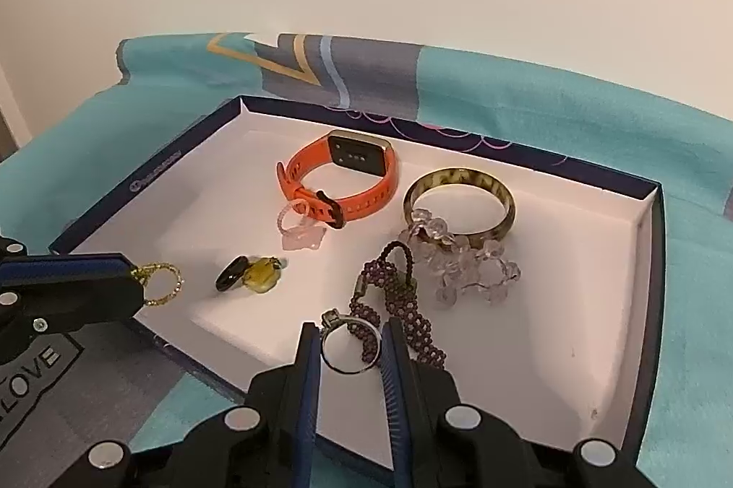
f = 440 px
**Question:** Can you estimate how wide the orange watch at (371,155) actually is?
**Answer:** 6.1 cm

